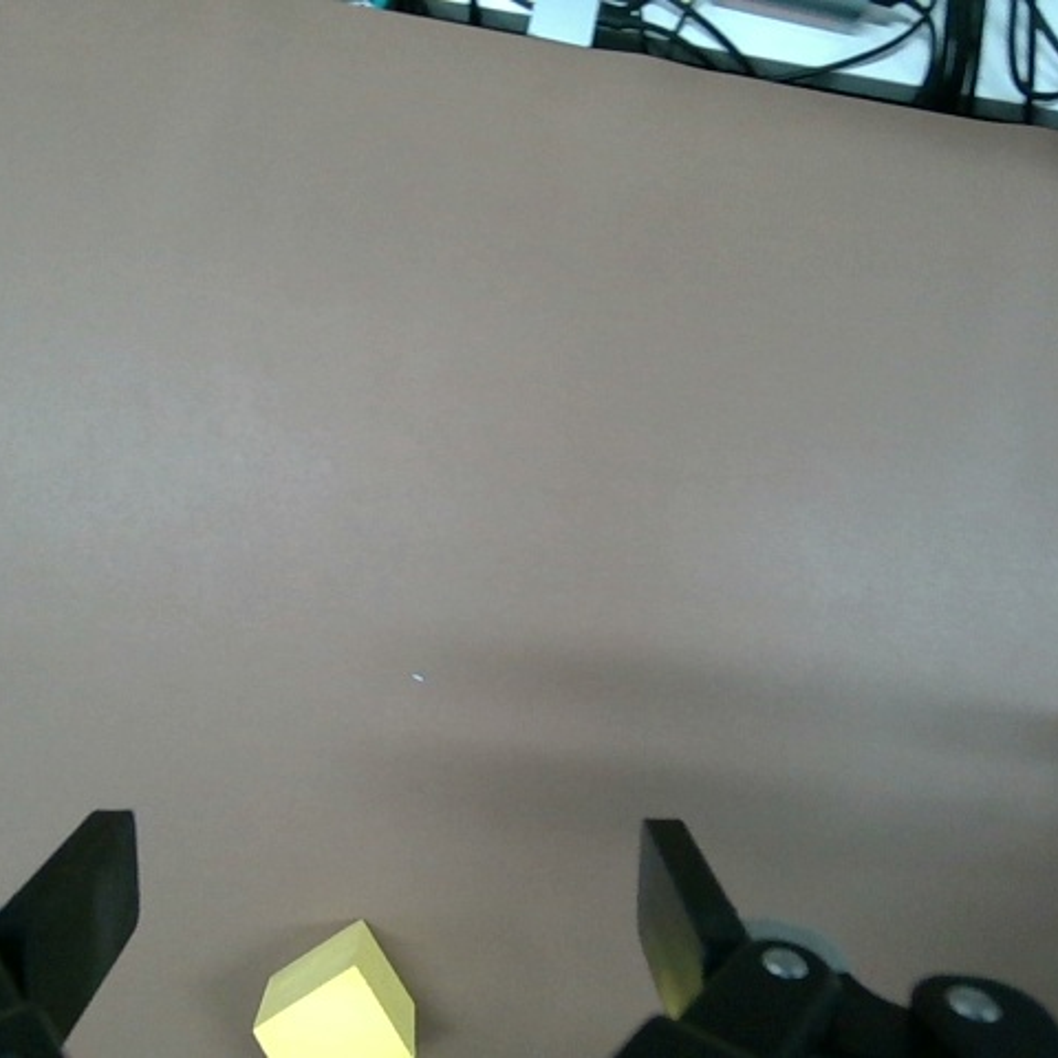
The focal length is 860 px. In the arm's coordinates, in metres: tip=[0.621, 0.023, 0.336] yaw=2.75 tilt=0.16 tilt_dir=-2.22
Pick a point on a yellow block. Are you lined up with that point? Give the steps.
Yellow block: pixel (336, 1003)
Going straight down, the gripper lands at: (405, 682)
Error right in the image ≈ -0.039 m
Error up in the image ≈ -0.160 m
Image right, in the arm's axes = (cos(yaw), sin(yaw)) = (cos(2.75), sin(2.75)) = (-0.924, 0.382)
Image up, in the arm's axes = (-sin(yaw), cos(yaw)) = (-0.382, -0.924)
Move = error right × image right + error up × image up = -0.039 × (-0.924, 0.382) + (-0.160) × (-0.382, -0.924) = (0.097, 0.133) m
Target = tip + move = (0.621, 0.023) + (0.097, 0.133) = (0.718, 0.156) m
Length of the move = √(0.097² + 0.133²) = 0.165 m
Lined up (within 0.02 m)? 0.165 ≥ 0.02, so no
